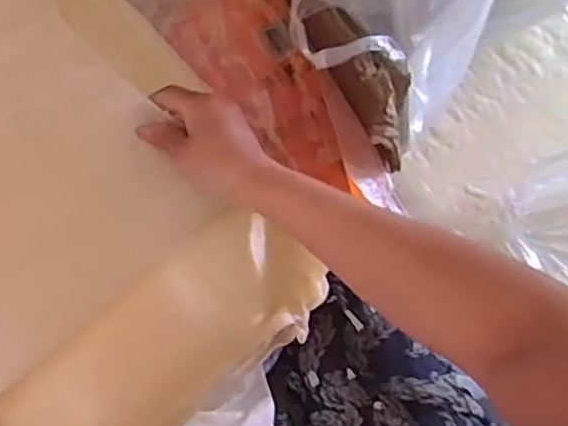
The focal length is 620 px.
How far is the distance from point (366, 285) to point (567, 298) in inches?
4.60

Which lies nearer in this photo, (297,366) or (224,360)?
(224,360)

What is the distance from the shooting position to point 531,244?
777 mm

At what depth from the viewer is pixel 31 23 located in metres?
0.56

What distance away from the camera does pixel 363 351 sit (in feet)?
1.97

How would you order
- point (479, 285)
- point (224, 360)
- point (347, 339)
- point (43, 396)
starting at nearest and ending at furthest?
point (479, 285)
point (43, 396)
point (224, 360)
point (347, 339)

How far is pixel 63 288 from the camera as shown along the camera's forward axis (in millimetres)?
487

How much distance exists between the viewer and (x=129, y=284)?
1.640 ft

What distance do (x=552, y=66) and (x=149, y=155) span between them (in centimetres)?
64.4

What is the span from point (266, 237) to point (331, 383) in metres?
0.17

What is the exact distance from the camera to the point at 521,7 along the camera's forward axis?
0.97 meters

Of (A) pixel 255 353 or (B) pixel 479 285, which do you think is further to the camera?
(A) pixel 255 353

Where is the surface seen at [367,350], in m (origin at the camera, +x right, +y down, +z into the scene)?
(0.073, 0.129, 0.602)

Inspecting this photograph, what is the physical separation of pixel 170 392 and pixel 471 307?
23.1 cm

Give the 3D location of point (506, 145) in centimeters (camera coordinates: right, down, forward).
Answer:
(28.1, -8.6, 90.8)

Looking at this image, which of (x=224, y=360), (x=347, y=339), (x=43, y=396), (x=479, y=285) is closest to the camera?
(x=479, y=285)

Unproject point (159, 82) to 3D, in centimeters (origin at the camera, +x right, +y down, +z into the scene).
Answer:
(-11.0, -11.3, 53.5)

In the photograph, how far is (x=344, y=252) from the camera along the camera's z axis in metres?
0.45

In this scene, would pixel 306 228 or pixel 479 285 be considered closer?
pixel 479 285

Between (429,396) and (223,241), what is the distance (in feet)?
0.78

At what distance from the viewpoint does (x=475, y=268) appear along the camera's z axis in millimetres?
412

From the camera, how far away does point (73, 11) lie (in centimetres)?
56.7

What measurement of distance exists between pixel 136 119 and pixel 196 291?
155mm
